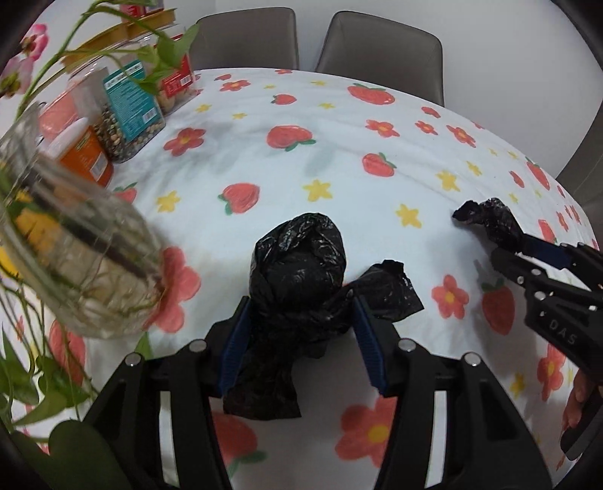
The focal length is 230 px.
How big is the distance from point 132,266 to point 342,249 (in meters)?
0.120

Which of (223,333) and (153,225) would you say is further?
(153,225)

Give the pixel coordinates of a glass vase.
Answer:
(75,264)

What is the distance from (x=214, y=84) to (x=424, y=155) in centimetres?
36.5

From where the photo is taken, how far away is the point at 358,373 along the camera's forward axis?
0.121 metres

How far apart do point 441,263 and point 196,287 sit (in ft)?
0.604

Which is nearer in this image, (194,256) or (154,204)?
(194,256)

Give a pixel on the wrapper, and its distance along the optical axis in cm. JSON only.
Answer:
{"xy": [490, 222], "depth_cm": 15.3}

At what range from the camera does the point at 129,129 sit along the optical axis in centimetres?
19.2

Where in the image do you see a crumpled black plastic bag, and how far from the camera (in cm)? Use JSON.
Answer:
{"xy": [298, 287], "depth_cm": 10.7}

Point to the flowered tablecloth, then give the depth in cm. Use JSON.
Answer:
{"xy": [339, 158], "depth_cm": 21.1}

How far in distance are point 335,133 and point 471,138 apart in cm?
23.8

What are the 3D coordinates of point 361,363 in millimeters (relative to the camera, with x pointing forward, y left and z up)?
(124, -35, -72)

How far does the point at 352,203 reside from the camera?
184mm

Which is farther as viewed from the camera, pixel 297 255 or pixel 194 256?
pixel 194 256

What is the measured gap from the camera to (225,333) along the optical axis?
86 mm

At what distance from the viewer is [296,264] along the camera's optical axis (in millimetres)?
113

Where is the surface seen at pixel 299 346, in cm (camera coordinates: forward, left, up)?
(11.4, 0.2, -5.4)

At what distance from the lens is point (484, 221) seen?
158mm

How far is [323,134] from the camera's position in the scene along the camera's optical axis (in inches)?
9.12

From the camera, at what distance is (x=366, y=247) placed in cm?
16.4
